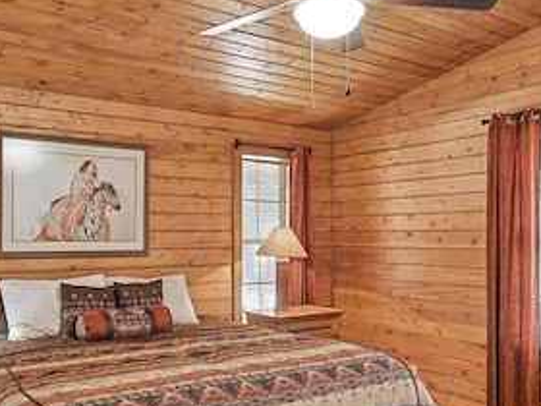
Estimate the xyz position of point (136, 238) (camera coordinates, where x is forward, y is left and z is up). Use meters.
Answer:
(4.57, 1.02, -0.27)

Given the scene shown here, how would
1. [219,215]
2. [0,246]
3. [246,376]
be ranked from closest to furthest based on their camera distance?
[246,376], [0,246], [219,215]

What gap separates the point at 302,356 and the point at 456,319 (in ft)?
6.60

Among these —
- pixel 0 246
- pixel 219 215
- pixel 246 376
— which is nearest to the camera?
pixel 246 376

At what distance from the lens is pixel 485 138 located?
14.8ft

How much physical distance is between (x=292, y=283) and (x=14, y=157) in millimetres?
2465

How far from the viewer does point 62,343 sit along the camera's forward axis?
3397 mm

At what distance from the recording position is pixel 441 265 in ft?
15.7

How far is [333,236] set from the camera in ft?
18.8

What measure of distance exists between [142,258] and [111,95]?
4.00ft

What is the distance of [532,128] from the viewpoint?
4.18 meters

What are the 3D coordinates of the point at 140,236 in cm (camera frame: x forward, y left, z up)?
(459, 99, -26)

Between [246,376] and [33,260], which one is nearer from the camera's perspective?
[246,376]

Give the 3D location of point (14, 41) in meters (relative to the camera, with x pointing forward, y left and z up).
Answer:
(3.53, 1.49, 0.93)

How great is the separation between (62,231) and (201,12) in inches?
71.7

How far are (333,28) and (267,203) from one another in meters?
3.16

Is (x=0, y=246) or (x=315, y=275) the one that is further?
(x=315, y=275)

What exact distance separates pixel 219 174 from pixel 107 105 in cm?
108

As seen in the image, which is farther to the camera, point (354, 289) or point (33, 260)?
point (354, 289)

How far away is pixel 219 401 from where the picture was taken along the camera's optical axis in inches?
100

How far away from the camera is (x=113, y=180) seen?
4461 mm

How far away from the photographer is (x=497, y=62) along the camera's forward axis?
4.48 m

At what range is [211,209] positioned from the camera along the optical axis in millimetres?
5002
